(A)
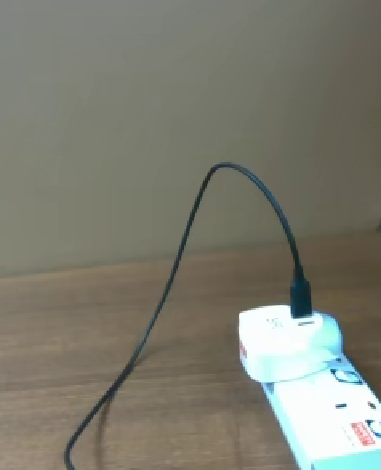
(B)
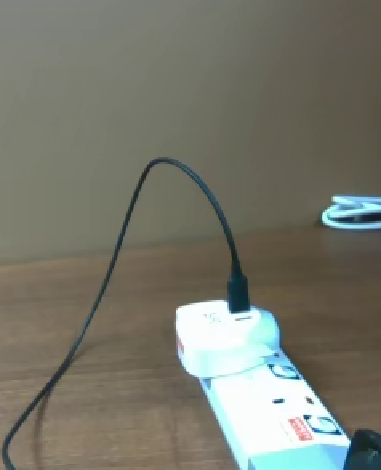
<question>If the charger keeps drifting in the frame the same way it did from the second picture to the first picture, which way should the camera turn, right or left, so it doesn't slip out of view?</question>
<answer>right</answer>
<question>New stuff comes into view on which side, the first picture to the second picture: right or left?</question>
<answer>right</answer>
